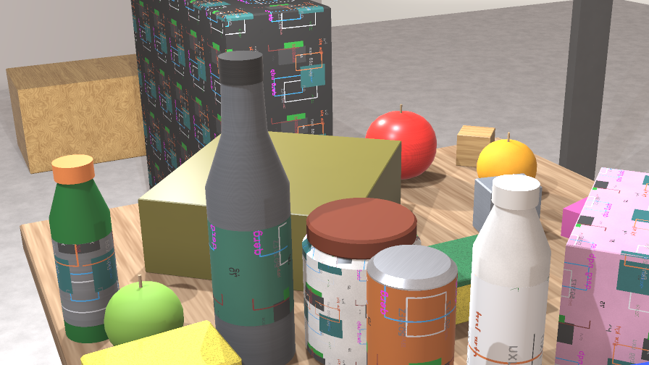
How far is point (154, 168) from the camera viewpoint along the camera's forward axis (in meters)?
2.566

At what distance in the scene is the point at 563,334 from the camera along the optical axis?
1.972 feet

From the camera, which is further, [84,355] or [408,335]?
[84,355]

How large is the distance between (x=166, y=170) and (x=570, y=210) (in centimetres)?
175.5

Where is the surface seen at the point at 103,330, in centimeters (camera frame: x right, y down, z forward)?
(-17.4, 11.7, 66.7)

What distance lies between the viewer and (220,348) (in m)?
0.590

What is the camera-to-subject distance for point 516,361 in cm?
56.6

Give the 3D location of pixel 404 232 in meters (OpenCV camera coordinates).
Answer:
(0.056, 0.035, 0.591)

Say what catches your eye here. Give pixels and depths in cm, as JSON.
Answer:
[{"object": "block", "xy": [472, 144], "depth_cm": 101.0}, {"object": "bottle", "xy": [509, 278], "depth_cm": 54.4}]

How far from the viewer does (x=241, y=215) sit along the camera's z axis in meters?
0.578

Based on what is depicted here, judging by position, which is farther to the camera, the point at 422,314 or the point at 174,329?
the point at 174,329

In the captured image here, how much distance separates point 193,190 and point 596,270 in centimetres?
36.3

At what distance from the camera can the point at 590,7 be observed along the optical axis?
2556 mm

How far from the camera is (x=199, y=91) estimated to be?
6.505 ft

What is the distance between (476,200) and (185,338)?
1.172ft

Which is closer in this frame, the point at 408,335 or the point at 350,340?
the point at 408,335

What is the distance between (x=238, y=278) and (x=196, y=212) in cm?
15.8

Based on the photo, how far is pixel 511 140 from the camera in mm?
923
